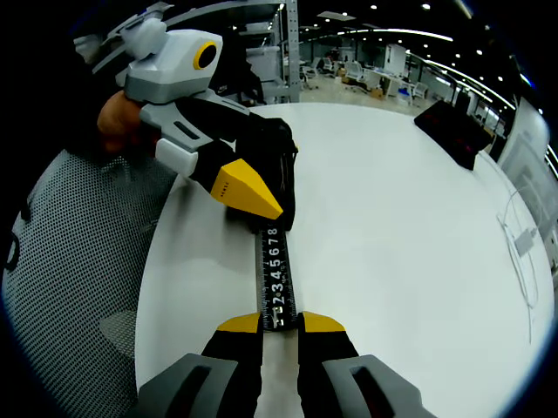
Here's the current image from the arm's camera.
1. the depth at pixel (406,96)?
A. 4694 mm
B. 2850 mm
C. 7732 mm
B
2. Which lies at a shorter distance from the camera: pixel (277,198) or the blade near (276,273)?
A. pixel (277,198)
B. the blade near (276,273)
B
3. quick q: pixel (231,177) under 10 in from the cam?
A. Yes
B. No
A
